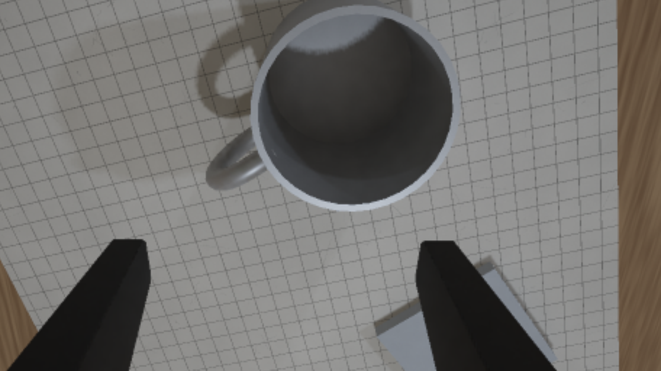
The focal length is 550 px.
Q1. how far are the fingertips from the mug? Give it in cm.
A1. 18.3 centimeters.

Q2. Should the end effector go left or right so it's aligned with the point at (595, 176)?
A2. The point at (595, 176)? right.

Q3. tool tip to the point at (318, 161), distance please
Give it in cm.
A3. Roughly 14.8 centimeters.

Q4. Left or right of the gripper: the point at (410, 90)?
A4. I'd say right.

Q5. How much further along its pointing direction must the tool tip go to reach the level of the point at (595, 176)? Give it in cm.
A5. 17.2 centimeters.

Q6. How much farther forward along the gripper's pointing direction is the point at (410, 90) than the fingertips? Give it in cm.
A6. The point at (410, 90): 17.2 centimeters.

